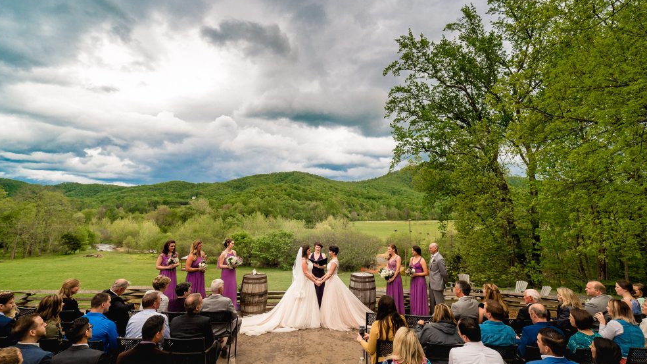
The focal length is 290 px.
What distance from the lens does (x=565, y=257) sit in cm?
1167

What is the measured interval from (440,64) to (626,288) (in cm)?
1105

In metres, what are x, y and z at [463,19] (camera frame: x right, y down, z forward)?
(6.34, -7.34, 13.29)

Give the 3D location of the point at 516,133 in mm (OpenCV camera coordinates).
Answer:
(6705, -1692, 10258)

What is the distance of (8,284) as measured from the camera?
13536 mm

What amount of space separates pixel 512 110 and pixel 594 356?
31.1 ft

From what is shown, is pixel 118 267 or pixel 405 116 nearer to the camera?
pixel 405 116

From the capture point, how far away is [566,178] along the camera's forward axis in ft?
28.3

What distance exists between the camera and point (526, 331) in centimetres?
382

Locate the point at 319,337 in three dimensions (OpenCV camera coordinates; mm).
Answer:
(-82, 3352, 6304)

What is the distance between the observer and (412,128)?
44.8 feet

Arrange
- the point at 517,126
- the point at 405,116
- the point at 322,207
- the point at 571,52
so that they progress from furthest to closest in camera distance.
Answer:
the point at 322,207
the point at 405,116
the point at 517,126
the point at 571,52

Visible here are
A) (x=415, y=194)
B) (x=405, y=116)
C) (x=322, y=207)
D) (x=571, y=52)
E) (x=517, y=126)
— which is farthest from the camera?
(x=415, y=194)

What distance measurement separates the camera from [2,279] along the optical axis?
14.0 metres

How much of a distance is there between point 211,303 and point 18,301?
6980mm

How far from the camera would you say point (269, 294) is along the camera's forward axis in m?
8.78

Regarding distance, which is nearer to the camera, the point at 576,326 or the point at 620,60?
the point at 576,326

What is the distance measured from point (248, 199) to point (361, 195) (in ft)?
57.7

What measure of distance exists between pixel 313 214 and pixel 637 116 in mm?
28198

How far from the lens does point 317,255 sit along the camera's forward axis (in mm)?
7410

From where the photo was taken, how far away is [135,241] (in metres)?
35.0

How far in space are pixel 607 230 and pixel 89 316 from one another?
10.3 metres
